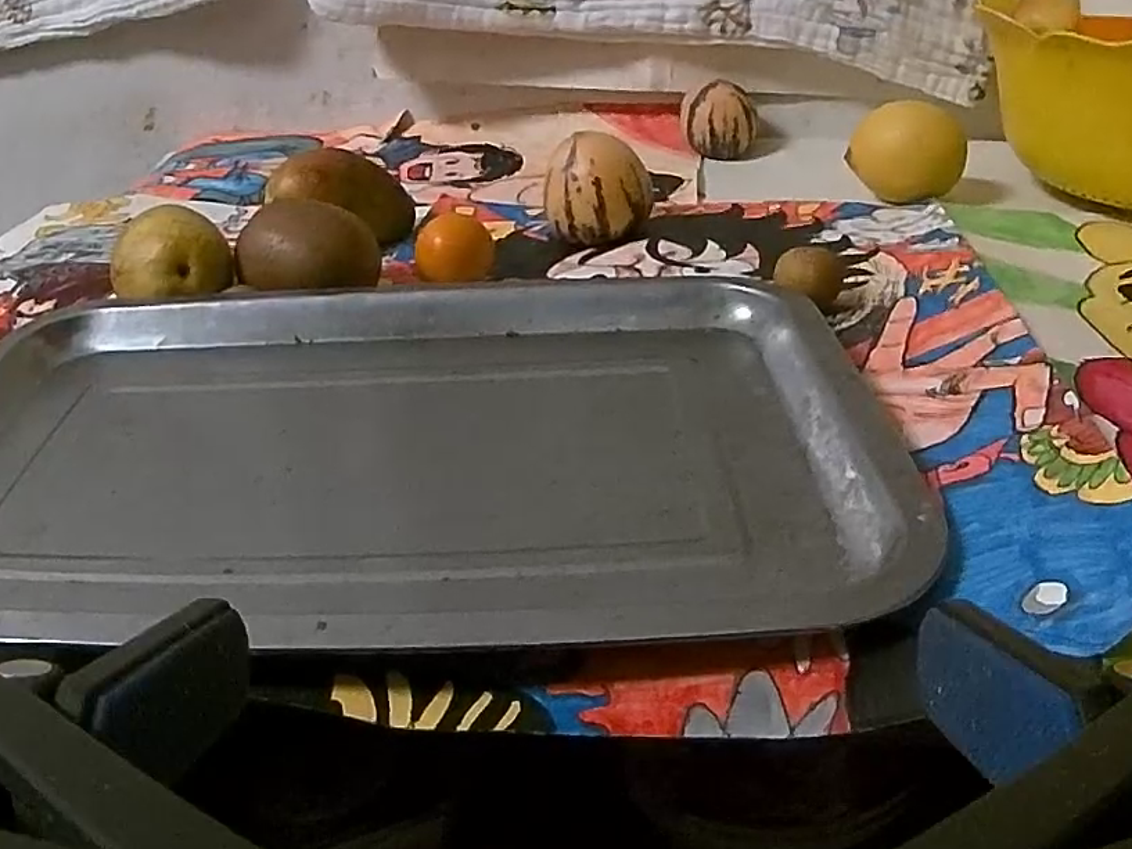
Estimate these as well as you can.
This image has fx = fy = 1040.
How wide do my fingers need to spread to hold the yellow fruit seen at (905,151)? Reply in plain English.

I'd say 5.8 cm.

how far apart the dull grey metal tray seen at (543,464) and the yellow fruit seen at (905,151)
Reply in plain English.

Around 30.6 cm, point to point.

